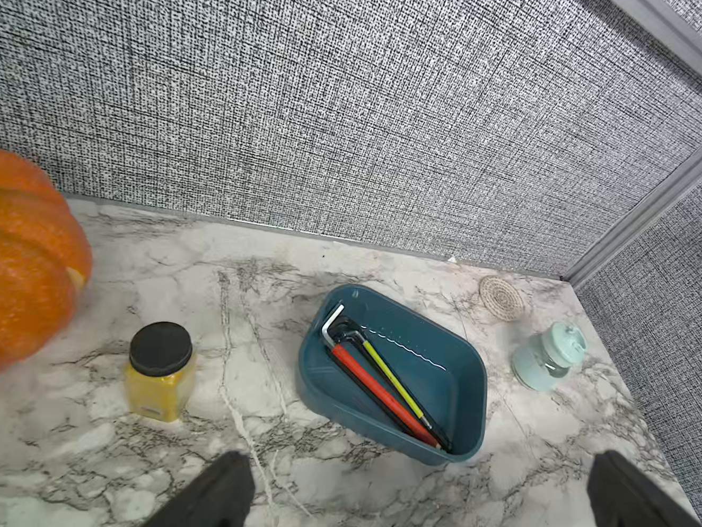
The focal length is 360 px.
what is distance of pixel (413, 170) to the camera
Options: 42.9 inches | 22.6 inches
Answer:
22.6 inches
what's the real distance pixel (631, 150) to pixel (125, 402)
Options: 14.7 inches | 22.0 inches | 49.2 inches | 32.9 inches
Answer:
32.9 inches
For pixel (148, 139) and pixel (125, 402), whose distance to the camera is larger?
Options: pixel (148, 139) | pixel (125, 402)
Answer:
pixel (148, 139)
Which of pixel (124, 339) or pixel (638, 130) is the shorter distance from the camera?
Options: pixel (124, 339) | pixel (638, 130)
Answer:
pixel (124, 339)
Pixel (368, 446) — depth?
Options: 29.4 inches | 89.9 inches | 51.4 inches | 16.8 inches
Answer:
16.8 inches
